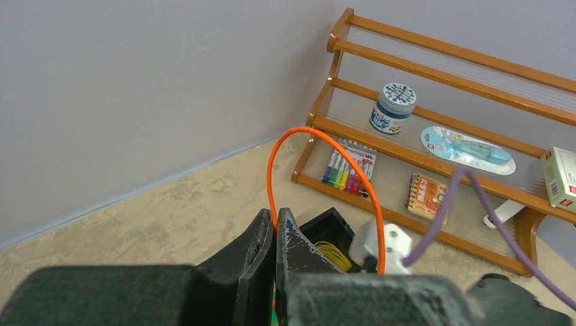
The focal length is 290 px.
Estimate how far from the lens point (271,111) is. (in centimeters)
approx. 63.7 centimeters
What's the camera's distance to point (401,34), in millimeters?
approx. 486 millimeters
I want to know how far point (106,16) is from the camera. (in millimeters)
approx. 342 millimeters
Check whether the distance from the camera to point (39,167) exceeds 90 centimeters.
no
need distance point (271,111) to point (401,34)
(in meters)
approx. 0.291 meters
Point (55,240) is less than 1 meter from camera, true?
yes
